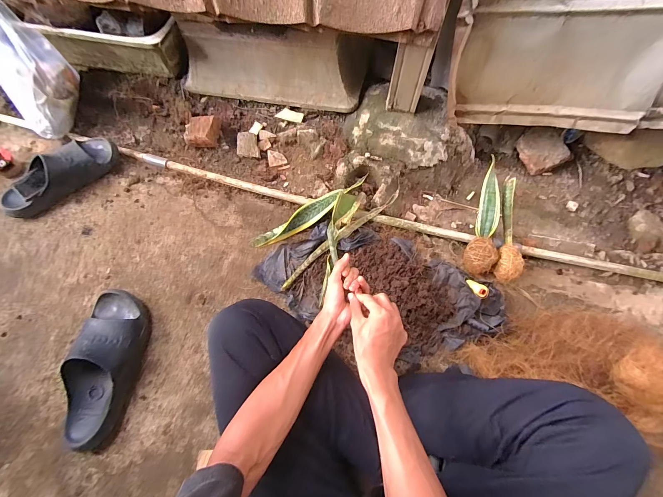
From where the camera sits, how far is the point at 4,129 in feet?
3.173

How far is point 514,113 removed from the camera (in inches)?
28.22

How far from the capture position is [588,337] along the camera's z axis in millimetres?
608

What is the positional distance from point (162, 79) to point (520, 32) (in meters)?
0.955

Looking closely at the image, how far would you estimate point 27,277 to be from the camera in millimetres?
728

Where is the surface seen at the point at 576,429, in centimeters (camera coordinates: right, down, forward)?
(31.7, 23.5, 38.0)

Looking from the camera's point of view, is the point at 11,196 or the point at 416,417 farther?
the point at 11,196

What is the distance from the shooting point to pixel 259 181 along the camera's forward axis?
0.811m

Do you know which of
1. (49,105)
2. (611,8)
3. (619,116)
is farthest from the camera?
(49,105)

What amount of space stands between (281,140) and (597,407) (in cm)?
84.9

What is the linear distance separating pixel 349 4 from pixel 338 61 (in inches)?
8.74

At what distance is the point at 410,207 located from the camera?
783 mm

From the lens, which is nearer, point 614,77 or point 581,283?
point 614,77

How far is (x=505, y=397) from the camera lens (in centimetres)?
44.6

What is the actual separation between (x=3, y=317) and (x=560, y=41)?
1381mm

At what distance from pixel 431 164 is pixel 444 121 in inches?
4.58

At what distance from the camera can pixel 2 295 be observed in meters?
0.727

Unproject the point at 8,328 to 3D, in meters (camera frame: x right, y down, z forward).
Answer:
(-0.772, 0.192, 0.699)

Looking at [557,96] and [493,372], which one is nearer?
[493,372]

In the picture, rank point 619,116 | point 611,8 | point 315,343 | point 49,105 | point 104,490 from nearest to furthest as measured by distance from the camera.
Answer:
point 315,343 < point 611,8 < point 104,490 < point 619,116 < point 49,105

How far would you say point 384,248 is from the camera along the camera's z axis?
744 millimetres

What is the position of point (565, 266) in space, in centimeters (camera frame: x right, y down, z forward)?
(58.3, 4.5, 73.2)

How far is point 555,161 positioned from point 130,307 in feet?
3.812
